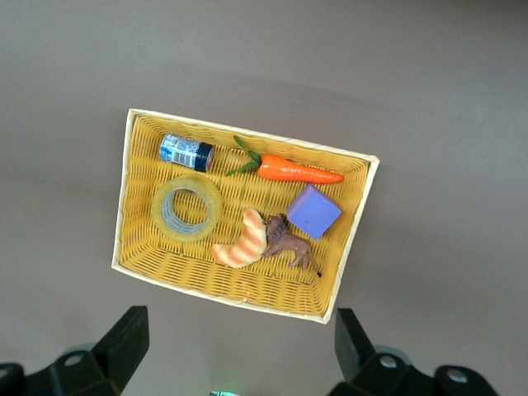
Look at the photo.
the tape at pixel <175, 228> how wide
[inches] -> around 4.5in
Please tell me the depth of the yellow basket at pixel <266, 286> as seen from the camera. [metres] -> around 0.575m
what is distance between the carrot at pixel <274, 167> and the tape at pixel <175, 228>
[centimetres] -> around 20.0cm
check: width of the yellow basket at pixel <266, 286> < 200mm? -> no
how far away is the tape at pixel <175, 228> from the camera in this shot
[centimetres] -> around 54.7cm
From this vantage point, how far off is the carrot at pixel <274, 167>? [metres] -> around 0.523m
